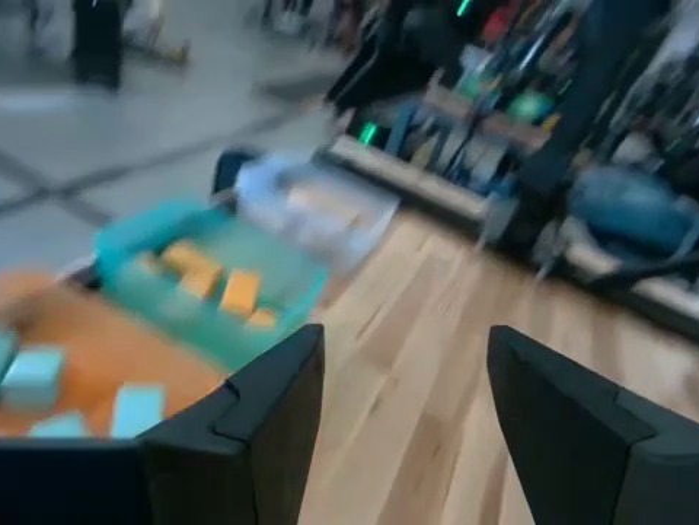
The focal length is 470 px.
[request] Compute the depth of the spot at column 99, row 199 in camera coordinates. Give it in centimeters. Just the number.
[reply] 213.5
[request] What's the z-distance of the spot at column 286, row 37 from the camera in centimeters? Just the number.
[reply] 573.3
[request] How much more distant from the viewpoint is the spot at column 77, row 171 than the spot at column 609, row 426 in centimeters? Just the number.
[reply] 221.5
